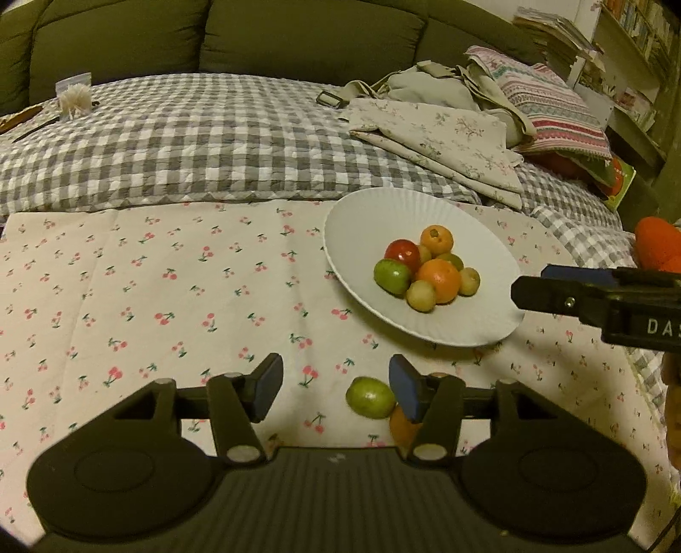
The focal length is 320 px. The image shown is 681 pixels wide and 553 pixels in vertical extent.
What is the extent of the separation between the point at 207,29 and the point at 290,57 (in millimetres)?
250

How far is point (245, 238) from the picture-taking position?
0.311 m

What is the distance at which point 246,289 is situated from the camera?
0.877 feet

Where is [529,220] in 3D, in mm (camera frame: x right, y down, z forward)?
(304, -104, 425)

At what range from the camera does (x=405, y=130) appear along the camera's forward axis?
0.446 m

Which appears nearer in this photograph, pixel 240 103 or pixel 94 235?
pixel 94 235

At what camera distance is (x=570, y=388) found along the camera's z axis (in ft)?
0.830

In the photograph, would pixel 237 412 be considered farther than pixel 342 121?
No

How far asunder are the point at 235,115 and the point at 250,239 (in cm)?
20.3

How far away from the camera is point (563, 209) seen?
50.6cm

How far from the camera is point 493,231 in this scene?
1.308 feet

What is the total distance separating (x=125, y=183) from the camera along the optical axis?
295mm

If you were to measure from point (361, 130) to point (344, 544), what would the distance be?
44.1cm

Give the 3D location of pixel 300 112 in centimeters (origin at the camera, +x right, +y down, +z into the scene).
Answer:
(-5.6, -27.6, 44.6)

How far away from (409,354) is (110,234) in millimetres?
328

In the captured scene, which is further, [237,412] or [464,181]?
[464,181]

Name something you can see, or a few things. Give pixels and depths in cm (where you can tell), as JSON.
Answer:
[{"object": "orange fruit", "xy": [402, 423]}, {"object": "green fruit", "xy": [369, 398], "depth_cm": 20.4}, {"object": "white plate", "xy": [370, 220], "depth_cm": 33.1}]

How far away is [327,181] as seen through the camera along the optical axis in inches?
14.40
